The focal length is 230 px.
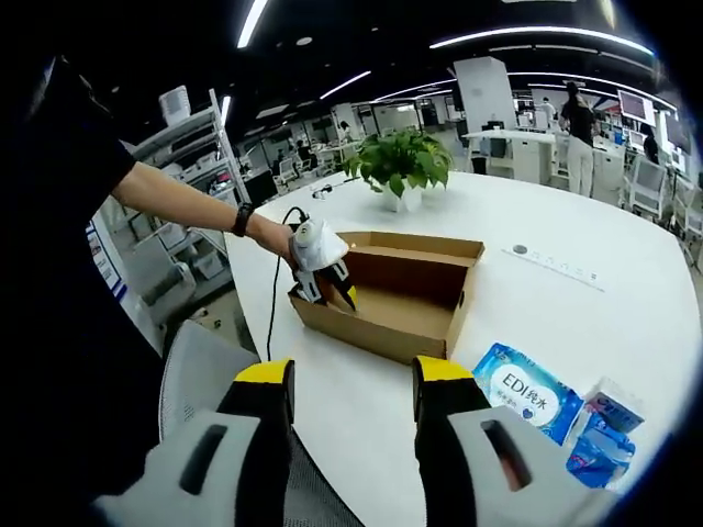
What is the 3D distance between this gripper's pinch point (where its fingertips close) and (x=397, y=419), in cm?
20.9

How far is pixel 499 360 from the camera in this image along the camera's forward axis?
0.797 feet

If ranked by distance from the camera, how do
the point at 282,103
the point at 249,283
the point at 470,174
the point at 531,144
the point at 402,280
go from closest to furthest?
the point at 402,280
the point at 249,283
the point at 470,174
the point at 531,144
the point at 282,103

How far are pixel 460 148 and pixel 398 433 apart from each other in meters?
5.378

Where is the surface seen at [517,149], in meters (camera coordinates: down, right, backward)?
(-1.397, 2.104, -2.147)

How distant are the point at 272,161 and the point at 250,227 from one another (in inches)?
246.75

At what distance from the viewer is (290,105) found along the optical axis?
506.9 cm

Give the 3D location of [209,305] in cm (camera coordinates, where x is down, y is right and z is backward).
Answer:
(49.5, -153.0, -209.7)

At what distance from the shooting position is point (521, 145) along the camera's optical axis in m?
2.073

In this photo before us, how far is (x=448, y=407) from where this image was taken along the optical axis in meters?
0.064

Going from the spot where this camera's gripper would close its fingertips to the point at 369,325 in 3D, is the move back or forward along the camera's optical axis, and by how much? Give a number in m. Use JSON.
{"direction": "forward", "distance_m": 0.191}

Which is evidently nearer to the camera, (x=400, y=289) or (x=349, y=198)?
(x=400, y=289)

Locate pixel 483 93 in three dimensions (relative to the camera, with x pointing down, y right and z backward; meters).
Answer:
(-3.752, 2.967, -3.599)

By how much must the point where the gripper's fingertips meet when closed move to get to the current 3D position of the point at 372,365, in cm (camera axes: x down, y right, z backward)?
(11.3, 2.1, -21.4)

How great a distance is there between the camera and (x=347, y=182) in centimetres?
146.1

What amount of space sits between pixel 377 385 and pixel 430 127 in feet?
21.097

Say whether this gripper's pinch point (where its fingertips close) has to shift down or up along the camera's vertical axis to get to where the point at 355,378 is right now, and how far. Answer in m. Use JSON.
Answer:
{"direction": "down", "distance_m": 0.131}

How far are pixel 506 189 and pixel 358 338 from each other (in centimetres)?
85.9

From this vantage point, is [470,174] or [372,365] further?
[470,174]

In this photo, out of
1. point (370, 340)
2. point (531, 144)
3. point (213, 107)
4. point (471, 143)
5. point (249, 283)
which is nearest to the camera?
point (370, 340)

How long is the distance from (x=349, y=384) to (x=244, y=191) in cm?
224.4

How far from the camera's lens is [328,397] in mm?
307

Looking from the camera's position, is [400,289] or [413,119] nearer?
[400,289]

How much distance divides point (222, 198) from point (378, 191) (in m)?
1.960

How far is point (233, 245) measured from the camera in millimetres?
1065

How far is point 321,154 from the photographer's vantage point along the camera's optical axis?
18.787 ft

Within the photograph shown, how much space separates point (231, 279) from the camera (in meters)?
2.235
